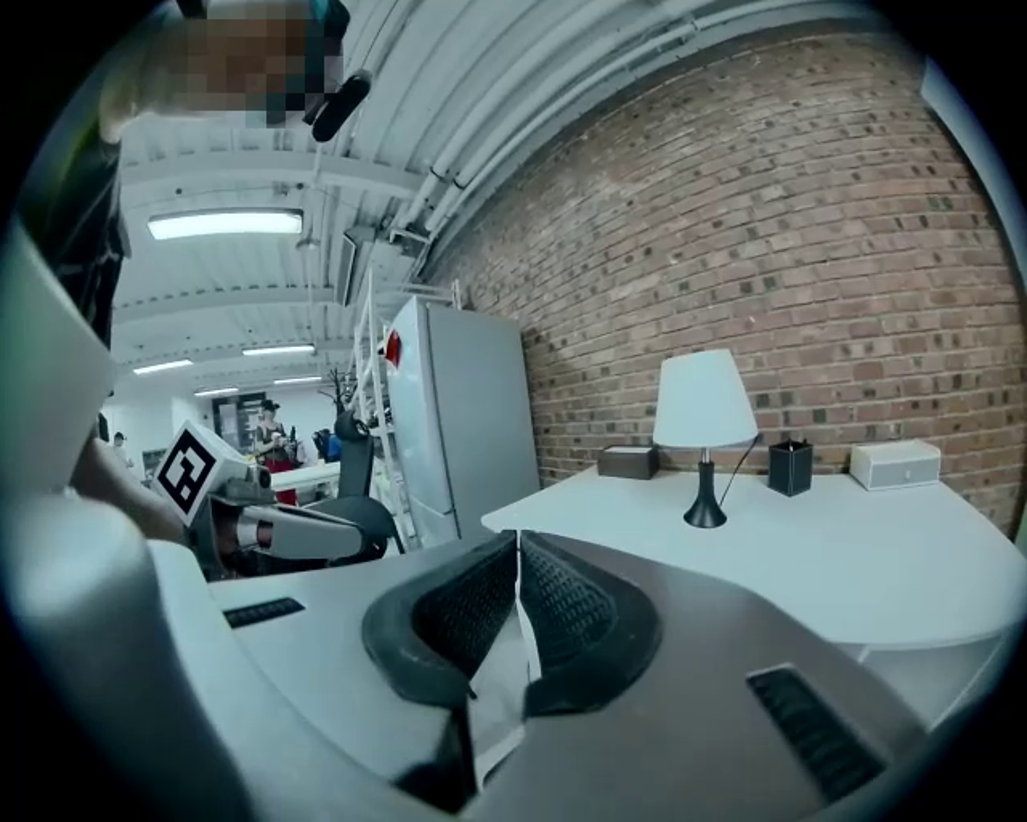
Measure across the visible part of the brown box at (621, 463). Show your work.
Physical size ≈ 22.0 cm
Edges: (597, 463), (658, 463)
Size in the image = 658 − 597 = 61 px
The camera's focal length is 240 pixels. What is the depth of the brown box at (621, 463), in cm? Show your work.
Distance = focal length × physical size ÷ size in the image = 240 × 22.0 ÷ 61 = 86.6 cm
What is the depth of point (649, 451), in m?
0.758
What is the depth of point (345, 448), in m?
1.297
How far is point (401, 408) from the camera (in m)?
1.056
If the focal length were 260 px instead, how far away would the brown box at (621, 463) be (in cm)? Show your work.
Distance = focal length × physical size ÷ size in the image = 260 × 22.0 ÷ 61 = 93.8 cm
